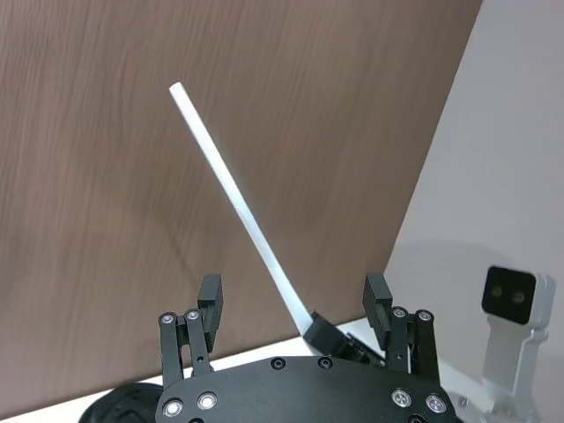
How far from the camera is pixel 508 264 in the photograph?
2.169ft

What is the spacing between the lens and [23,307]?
12.30 inches

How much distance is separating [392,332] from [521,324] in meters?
0.191

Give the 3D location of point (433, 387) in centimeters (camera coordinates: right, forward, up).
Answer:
(4.3, 9.9, -4.9)

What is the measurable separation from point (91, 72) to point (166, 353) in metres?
0.265

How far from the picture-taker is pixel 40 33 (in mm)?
260

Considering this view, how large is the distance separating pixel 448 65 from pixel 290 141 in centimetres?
46.8

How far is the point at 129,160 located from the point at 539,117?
71.4 cm

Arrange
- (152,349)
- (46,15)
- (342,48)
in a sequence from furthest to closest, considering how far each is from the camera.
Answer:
(342,48), (152,349), (46,15)

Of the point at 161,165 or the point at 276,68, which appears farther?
the point at 276,68

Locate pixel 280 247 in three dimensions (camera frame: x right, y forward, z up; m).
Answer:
(-0.003, 0.534, -0.048)

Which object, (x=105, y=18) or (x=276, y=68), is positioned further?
(x=276, y=68)

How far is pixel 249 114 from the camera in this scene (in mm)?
413

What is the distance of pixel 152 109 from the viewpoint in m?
0.334

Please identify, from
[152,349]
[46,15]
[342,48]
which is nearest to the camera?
[46,15]

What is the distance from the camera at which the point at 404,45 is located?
59.1 cm

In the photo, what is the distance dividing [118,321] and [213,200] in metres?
0.172

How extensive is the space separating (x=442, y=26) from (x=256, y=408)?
0.761 metres

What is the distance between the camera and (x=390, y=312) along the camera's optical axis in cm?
14.3

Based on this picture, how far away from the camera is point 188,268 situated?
0.425m

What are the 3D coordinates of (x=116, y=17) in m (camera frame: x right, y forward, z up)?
(-0.140, 0.290, 0.168)

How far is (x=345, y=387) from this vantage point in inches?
3.95
